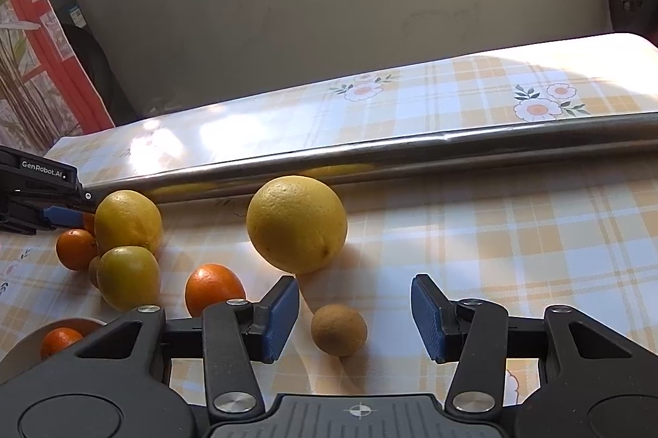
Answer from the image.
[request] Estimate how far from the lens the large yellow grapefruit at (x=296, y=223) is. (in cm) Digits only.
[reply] 21.1
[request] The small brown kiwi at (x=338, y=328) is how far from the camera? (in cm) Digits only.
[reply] 18.3
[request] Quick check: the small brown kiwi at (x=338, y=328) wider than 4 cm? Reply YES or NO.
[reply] NO
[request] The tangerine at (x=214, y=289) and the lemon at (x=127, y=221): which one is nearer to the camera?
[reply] tangerine
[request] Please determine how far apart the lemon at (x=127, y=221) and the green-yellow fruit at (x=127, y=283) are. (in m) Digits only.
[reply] 0.054
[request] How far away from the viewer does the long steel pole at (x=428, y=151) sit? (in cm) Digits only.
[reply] 26.1
